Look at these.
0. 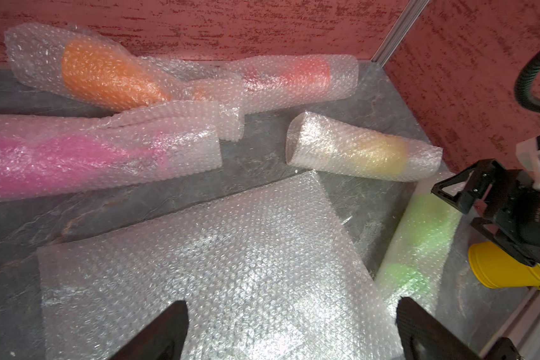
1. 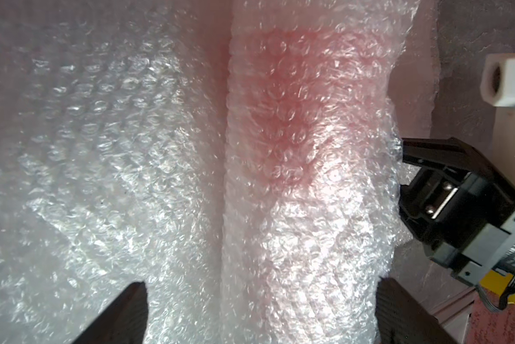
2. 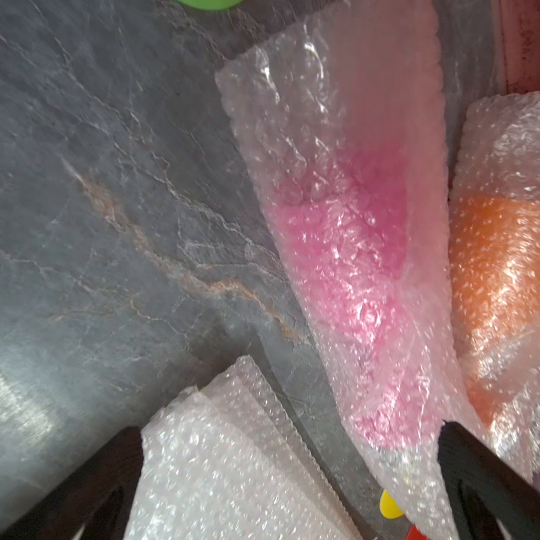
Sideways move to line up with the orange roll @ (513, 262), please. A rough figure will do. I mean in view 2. Around 149 millimetres to the right.
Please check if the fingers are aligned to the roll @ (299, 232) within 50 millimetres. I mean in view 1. yes
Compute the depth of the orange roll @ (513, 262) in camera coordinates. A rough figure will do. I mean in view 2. 204 millimetres or so.
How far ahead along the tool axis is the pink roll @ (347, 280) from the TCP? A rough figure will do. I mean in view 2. The pink roll @ (347, 280) is 62 millimetres ahead.
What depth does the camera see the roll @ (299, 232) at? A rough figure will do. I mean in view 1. The depth is 136 millimetres.
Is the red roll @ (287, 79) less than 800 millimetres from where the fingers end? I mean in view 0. yes
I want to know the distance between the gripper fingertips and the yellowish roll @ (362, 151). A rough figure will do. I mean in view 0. About 358 millimetres.
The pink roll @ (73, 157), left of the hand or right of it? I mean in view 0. Left, no doubt.
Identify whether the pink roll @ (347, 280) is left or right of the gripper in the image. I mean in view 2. For the pink roll @ (347, 280), it's right.
